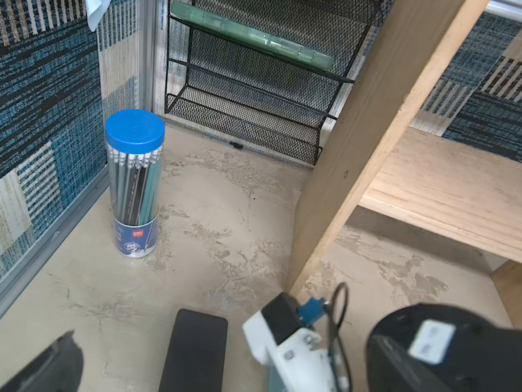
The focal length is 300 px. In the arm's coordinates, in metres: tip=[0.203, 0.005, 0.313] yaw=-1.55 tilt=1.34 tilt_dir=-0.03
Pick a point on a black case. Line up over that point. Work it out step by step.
Black case: at (190, 385)
Spot straight below the gripper: below the image
Offset right in the image ~ 0.020 m
Offset up in the image ~ 0.082 m
Image right, in the arm's axes = (cos(yaw), sin(yaw)) = (cos(-1.55), sin(-1.55)) = (0.021, -1.000)
Image up, in the arm's axes = (-sin(yaw), cos(yaw)) = (1.000, 0.021)
Move = offset right * image right + offset up * image up = 0.020 * (0.021, -1.000) + 0.082 * (1.000, 0.021) = (0.082, -0.018) m
Goal = tip + move = (0.203, 0.005) + (0.082, -0.018) = (0.285, -0.013) m
Length of the move = sqrt(0.082**2 + (-0.018)**2) = 0.084 m
Lined up before the move (within 0.02 m)? 0.084 >= 0.02, so no
